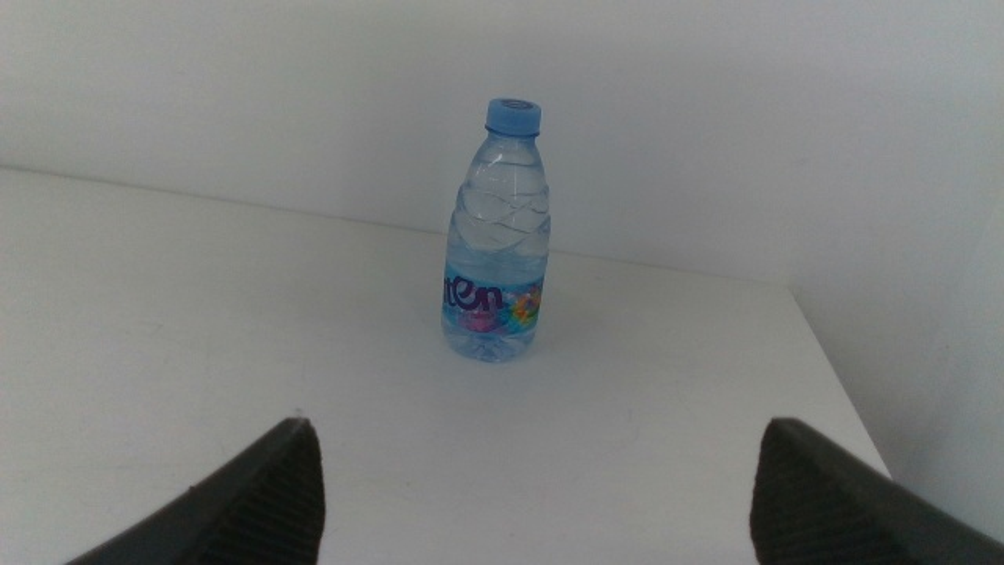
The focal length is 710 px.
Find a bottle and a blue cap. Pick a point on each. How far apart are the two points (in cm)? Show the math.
Bottle: at (499, 222), depth ~ 42.2 cm
Blue cap: at (513, 115), depth ~ 39.9 cm
Gap in the image plane ~ 5.8 cm
Depth gap = 42.2 - 39.9 = 2.3 cm
Straight-line distance = sqrt(gap in the image plane**2 + depth gap**2) = sqrt(5.8**2 + 2.3**2) = 6.2 cm
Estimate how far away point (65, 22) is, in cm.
60.7
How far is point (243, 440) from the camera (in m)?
0.376
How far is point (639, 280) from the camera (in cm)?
62.3
